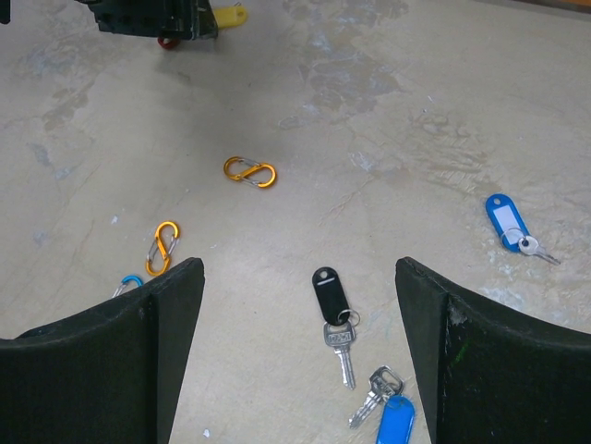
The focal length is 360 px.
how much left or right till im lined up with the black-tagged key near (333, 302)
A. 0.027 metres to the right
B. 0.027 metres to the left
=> A
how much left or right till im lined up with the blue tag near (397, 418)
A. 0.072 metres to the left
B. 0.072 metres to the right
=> B
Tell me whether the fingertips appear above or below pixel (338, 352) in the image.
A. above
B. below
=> A
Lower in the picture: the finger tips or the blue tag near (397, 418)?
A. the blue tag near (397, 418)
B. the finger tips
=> A
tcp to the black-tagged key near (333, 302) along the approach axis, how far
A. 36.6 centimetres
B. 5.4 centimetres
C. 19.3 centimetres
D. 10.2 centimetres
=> B
